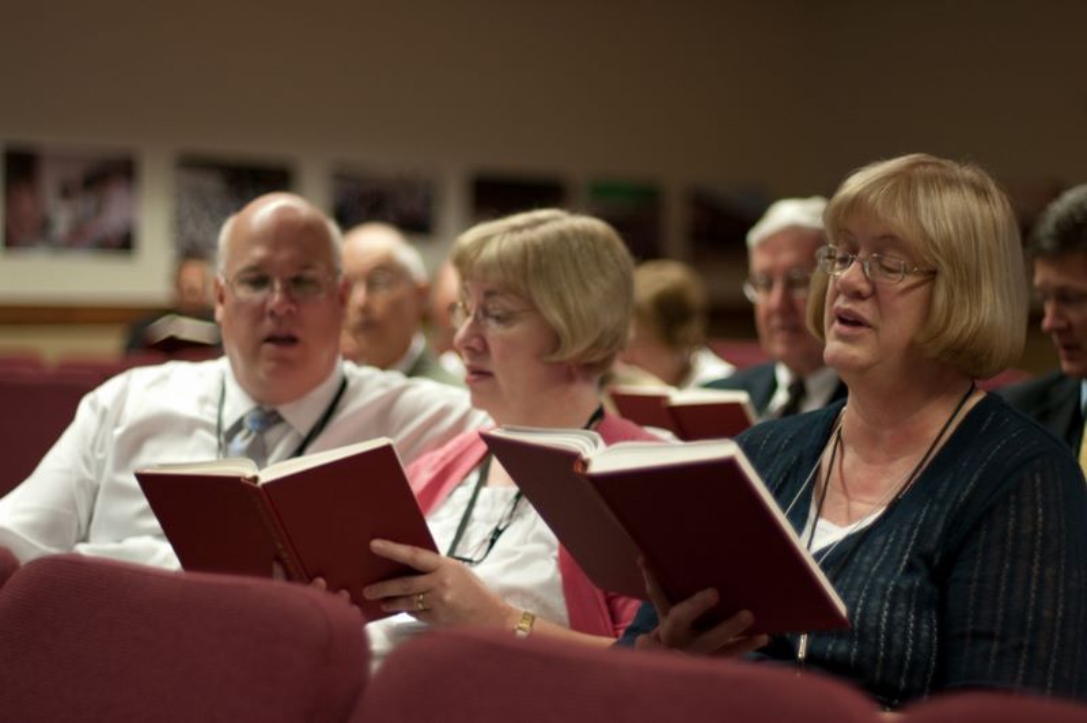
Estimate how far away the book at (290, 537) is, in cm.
258.4
